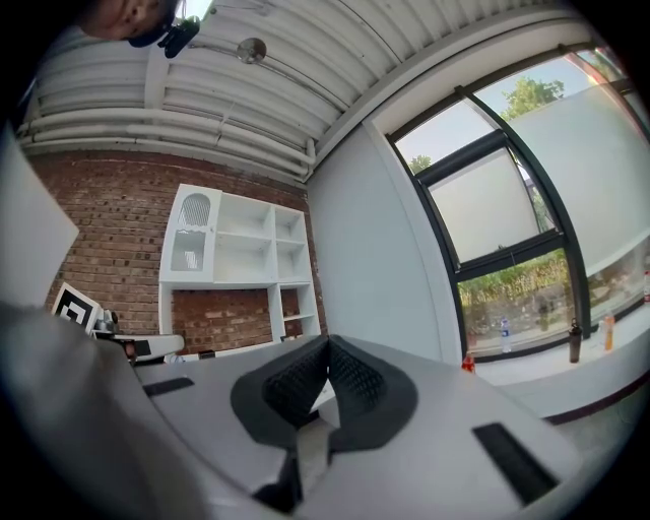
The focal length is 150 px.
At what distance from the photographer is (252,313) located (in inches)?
43.40

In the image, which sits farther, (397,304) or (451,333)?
(397,304)

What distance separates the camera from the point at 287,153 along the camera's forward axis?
4.292ft

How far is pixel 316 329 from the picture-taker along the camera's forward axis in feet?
3.610

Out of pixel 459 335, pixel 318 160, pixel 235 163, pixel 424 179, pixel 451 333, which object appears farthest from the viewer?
pixel 318 160

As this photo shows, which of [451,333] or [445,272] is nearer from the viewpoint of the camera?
[451,333]

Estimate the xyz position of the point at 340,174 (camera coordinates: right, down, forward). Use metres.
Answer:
(0.131, -0.904, 1.476)

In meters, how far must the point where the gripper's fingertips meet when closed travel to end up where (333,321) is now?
1.435

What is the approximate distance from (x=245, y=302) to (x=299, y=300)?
445 mm

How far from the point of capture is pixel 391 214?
104.7 cm

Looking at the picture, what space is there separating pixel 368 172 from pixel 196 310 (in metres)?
1.729

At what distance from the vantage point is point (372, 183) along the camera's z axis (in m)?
1.179

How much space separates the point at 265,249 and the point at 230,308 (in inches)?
20.92

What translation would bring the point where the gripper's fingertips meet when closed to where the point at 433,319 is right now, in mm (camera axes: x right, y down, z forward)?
(641, 302, 684)

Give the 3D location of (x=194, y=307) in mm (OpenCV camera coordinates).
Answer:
(-928, 323, 845)

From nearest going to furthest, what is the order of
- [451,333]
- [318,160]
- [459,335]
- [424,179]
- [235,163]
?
[451,333] → [459,335] → [424,179] → [235,163] → [318,160]

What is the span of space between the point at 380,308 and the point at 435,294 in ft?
1.329

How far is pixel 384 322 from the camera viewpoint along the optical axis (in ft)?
3.407

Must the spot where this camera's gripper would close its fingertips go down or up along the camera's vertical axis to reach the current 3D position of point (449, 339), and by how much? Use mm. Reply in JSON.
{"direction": "down", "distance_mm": 402}

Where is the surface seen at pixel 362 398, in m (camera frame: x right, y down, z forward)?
(0.018, 0.073, 0.064)

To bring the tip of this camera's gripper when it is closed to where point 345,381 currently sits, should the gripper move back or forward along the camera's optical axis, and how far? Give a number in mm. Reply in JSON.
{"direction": "back", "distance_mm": 27}

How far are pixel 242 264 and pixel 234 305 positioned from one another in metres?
0.318

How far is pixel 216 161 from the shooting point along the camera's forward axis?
1.217m

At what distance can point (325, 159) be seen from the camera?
169.0 centimetres

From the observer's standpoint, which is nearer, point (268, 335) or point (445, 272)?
point (445, 272)

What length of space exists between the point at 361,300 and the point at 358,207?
788 mm

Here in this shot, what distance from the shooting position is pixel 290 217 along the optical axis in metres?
1.375
